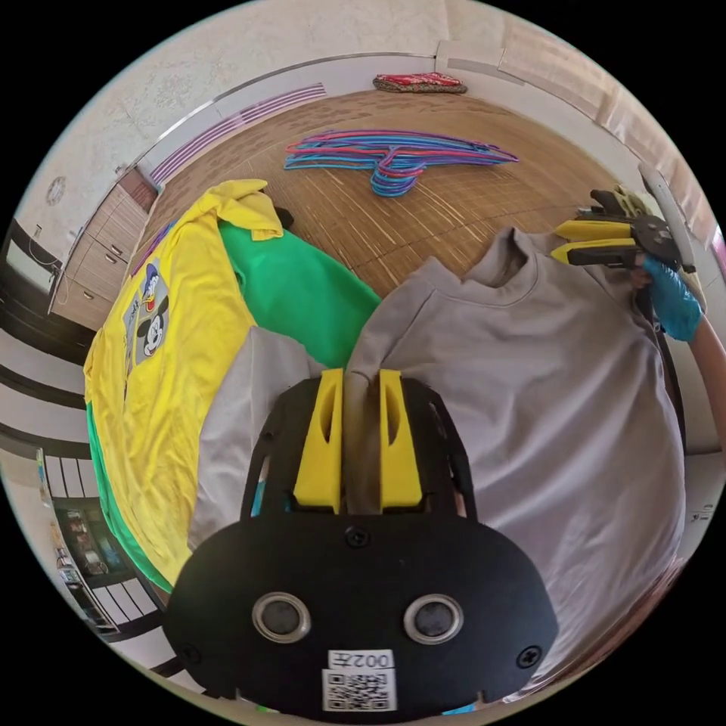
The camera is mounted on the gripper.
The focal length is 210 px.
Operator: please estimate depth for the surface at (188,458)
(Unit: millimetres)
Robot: Approx. 190 millimetres
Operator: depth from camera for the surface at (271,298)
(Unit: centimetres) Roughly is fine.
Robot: Approx. 21 centimetres
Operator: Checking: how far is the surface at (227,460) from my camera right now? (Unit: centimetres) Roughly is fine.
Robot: Approx. 17 centimetres
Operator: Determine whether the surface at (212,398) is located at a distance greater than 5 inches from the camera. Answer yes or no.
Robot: Yes
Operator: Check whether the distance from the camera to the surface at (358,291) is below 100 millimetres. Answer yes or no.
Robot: No
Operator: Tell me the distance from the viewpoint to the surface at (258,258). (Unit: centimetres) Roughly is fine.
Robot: Approx. 22 centimetres
